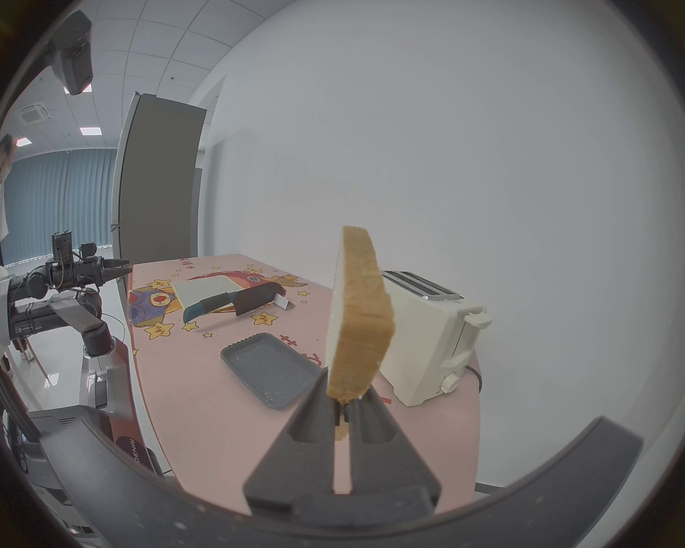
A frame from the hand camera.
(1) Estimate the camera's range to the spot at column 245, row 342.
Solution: ~30.7 cm.
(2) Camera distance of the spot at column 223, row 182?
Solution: ~102.0 cm.
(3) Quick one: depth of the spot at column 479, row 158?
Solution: ~36.9 cm.
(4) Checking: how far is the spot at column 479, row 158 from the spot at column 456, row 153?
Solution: ~6.1 cm.
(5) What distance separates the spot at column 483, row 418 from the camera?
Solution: ~41.4 cm.
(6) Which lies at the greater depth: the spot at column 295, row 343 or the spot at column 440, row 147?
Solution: The spot at column 440, row 147.
